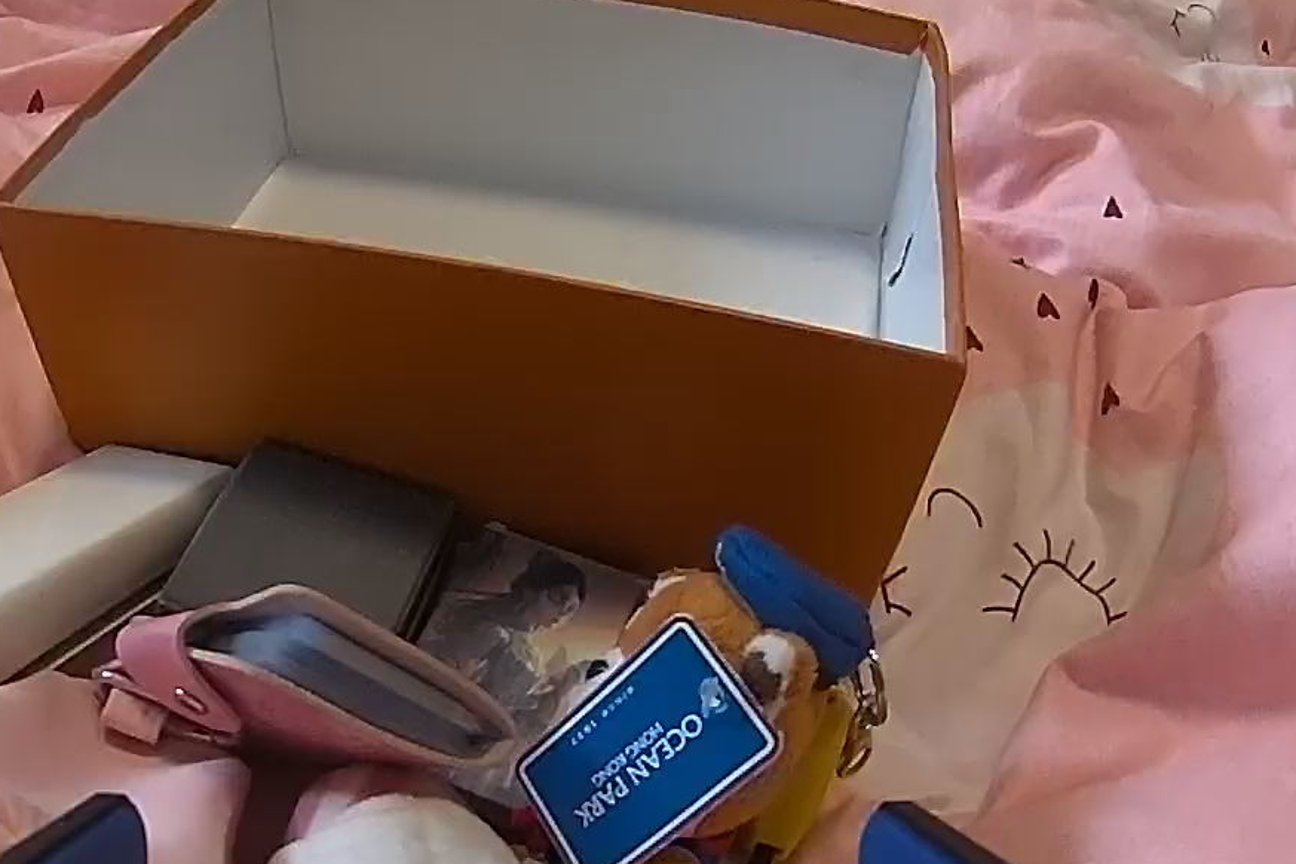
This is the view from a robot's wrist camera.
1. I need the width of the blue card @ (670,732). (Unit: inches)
1.5 in
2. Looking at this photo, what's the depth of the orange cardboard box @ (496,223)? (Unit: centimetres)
48.7 cm
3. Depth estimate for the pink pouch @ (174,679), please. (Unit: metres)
0.265 m
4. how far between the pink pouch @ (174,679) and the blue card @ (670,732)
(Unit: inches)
4.7 in
